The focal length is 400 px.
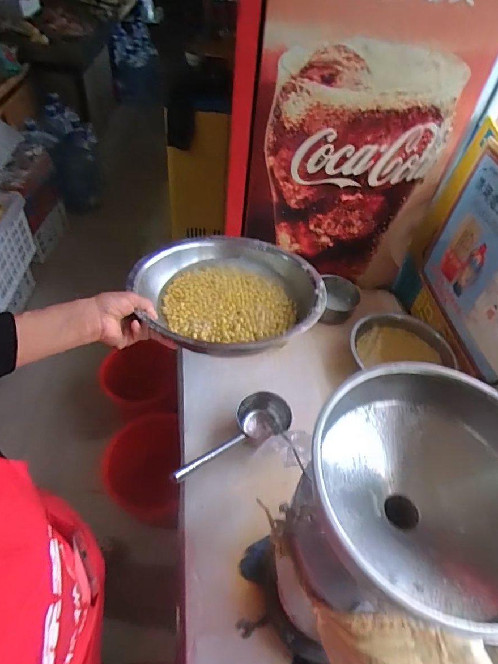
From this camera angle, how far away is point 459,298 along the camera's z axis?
4.132 feet

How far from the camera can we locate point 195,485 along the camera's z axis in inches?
37.52

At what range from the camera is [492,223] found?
124.2 centimetres

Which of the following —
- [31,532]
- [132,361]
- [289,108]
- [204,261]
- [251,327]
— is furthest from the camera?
[132,361]

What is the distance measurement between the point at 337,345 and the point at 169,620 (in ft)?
3.217

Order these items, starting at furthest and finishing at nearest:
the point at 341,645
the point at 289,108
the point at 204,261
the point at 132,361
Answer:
1. the point at 132,361
2. the point at 289,108
3. the point at 204,261
4. the point at 341,645

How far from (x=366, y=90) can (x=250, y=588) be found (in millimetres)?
1225

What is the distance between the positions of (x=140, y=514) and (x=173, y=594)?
26.2 cm

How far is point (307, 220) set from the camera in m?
1.299

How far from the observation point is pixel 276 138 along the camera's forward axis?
1.109 m

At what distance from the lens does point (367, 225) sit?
133.2 cm

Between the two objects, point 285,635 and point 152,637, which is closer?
point 285,635

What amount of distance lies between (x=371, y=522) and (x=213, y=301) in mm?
416

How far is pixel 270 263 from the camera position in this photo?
0.763 metres

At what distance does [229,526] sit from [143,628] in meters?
0.575

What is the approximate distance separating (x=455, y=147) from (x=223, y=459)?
1.144m

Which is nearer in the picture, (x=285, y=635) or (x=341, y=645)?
(x=341, y=645)

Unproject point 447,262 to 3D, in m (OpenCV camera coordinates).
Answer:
(0.674, -0.235, 1.344)

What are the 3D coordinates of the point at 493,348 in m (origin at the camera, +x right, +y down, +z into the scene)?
(0.673, 0.046, 1.093)

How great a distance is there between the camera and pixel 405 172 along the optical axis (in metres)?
1.176

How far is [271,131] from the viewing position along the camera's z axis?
109.3cm

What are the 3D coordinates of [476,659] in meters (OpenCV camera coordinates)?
(0.237, 0.340, 0.416)

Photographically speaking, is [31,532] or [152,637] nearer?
[31,532]
